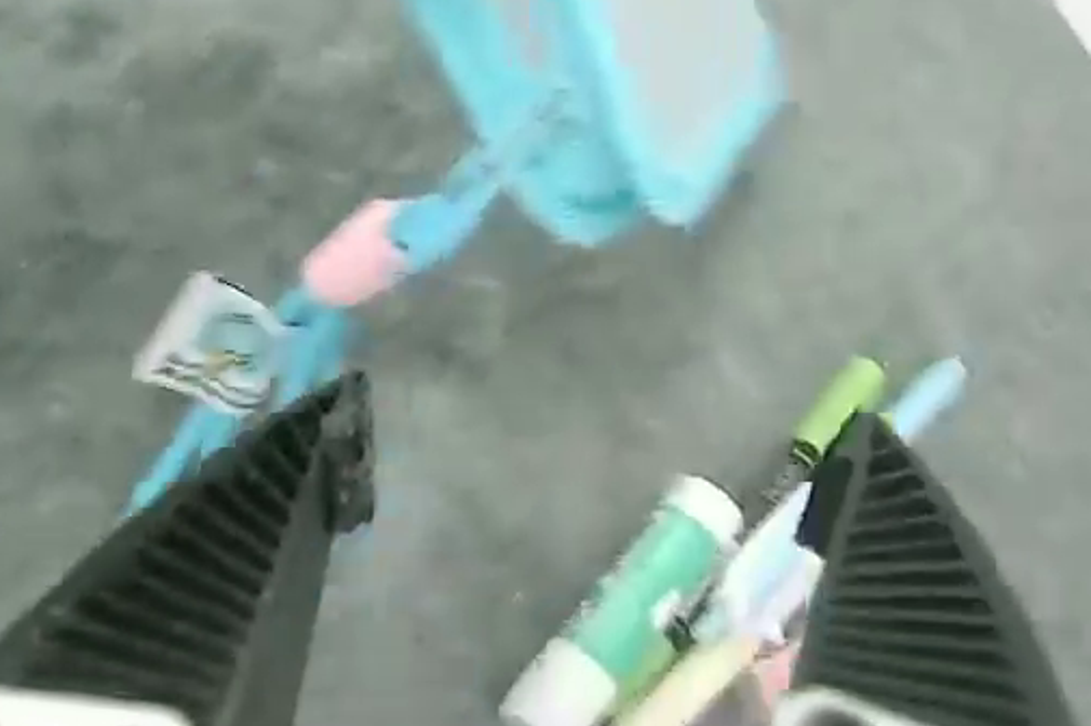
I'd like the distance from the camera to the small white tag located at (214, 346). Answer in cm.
24.7
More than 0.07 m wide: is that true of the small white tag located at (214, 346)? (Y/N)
N
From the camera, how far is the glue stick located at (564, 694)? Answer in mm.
237
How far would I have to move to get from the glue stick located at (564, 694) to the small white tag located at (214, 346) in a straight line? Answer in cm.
12.1
